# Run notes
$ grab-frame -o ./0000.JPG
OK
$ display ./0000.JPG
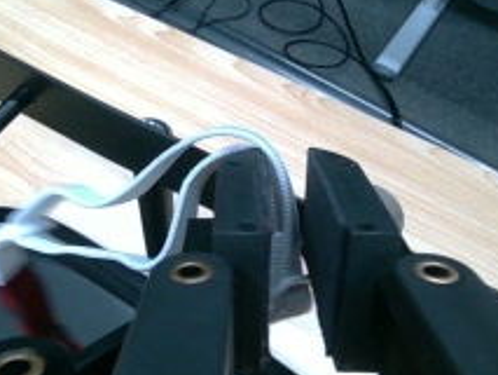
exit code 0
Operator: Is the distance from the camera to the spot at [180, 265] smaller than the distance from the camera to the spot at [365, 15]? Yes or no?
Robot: yes
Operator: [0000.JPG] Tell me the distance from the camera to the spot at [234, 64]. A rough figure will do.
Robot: 0.42 m
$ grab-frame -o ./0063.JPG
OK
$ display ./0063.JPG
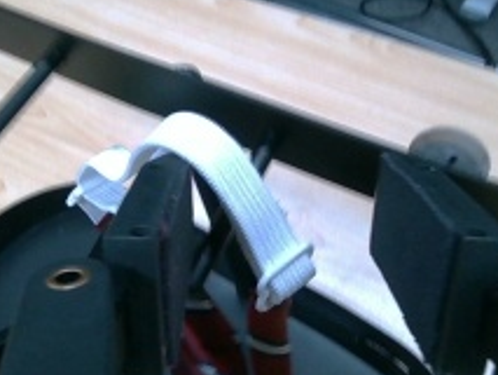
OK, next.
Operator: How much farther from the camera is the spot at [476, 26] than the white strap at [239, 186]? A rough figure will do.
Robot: 1.15 m
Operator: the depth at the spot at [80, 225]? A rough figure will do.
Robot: 0.32 m
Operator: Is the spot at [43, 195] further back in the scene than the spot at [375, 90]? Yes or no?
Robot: no
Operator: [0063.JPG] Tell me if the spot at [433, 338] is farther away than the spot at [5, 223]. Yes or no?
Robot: no
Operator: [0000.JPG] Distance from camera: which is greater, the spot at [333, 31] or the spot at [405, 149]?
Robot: the spot at [333, 31]
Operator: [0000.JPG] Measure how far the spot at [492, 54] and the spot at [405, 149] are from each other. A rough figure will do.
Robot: 1.28 m
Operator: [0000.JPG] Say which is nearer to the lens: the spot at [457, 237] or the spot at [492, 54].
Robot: the spot at [457, 237]
